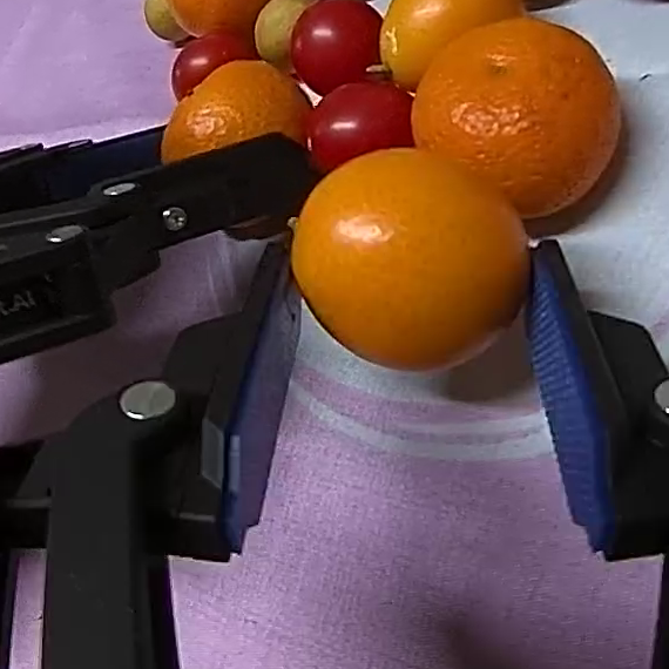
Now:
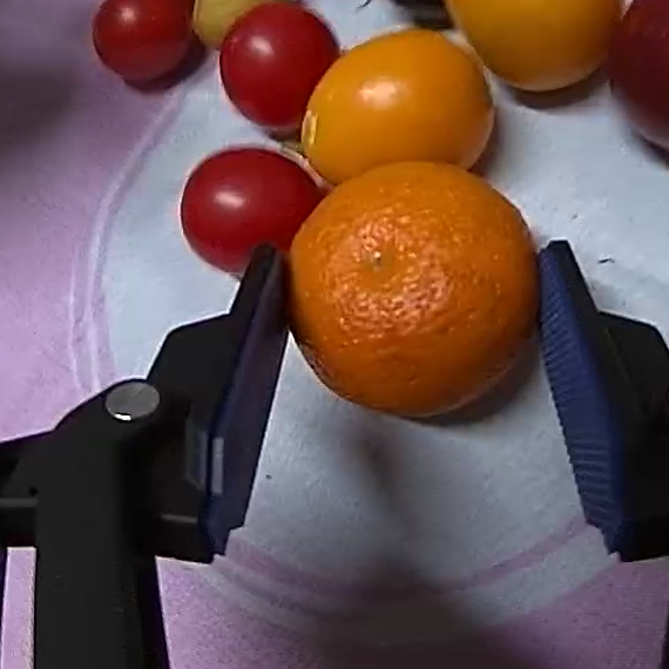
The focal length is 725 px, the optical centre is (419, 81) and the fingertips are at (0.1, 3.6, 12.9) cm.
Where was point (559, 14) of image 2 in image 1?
out of view
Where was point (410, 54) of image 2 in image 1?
out of view
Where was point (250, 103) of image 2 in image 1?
[328, 76]
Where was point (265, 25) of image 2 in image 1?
[321, 16]
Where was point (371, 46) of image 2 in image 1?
out of view
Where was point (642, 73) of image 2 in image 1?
out of view
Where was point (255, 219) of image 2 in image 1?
[368, 131]
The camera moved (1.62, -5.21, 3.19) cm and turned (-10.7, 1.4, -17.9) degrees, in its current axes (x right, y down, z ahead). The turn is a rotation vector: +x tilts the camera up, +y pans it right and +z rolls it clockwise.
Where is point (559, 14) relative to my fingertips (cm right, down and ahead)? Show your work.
Same point in image 1: out of view, so can't triangulate
Depth ≈ 14.4 cm
Right of the camera = (x − centre x) × depth / focal length = (559 − 419) × 14.4 / 725 = 2.8 cm
Down from the camera = (y − centre y) × depth / focal length = (14 − 81) × 14.4 / 725 = -1.3 cm
From the fingertips = (right, down, depth) − fingertips = (2.8, -1.3, 14.4) − (0.1, 3.6, 12.9) = (2.7, -4.9, 1.5) cm
Between the fingers? no
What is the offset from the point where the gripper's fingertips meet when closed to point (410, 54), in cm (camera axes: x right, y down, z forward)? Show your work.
Same point in image 1: out of view, so can't triangulate
Depth ≈ 14.1 cm
Right of the camera = (x − centre x) × depth / focal length = (410 − 419) × 14.1 / 725 = -0.2 cm
Down from the camera = (y − centre y) × depth / focal length = (54 − 81) × 14.1 / 725 = -0.5 cm
From the fingertips = (right, down, depth) − fingertips = (-0.2, -0.5, 14.1) − (0.1, 3.6, 12.9) = (-0.3, -4.1, 1.2) cm
Between the fingers? no
